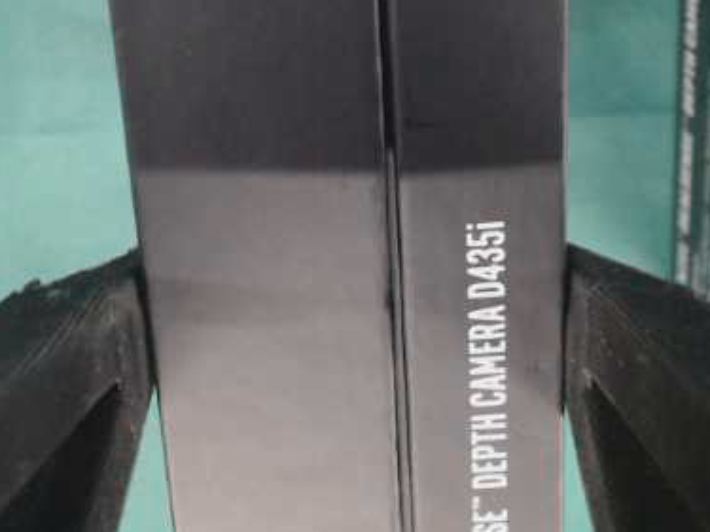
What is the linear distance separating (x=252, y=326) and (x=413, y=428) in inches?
0.98

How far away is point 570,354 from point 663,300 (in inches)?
1.06

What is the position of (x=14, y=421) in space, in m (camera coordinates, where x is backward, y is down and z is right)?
(-0.112, 0.014, -0.032)

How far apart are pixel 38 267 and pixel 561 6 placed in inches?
8.51

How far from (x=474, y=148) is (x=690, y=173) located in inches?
7.24

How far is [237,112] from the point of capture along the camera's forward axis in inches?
5.55

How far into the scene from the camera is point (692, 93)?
0.304 m

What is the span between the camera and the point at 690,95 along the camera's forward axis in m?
0.306

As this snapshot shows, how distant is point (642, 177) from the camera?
326 mm

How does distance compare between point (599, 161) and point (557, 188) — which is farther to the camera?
point (599, 161)

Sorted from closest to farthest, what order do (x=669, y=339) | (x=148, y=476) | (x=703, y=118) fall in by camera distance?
(x=669, y=339)
(x=703, y=118)
(x=148, y=476)

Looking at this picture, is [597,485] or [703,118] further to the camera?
[703,118]

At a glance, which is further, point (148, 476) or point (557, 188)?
point (148, 476)

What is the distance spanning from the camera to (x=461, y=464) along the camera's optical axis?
0.517ft

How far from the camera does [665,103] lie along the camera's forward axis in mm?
318

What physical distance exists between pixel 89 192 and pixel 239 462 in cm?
17.2

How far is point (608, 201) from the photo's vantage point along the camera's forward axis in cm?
32.9

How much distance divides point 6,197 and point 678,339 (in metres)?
0.228

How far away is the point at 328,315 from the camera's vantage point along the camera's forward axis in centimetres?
15.0

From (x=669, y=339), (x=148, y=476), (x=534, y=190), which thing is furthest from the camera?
(x=148, y=476)

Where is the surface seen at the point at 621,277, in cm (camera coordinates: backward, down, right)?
(-15.0, 0.1, 3.3)

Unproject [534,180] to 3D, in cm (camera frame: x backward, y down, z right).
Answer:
(-14.5, -1.0, 2.2)

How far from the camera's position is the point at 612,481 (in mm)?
143
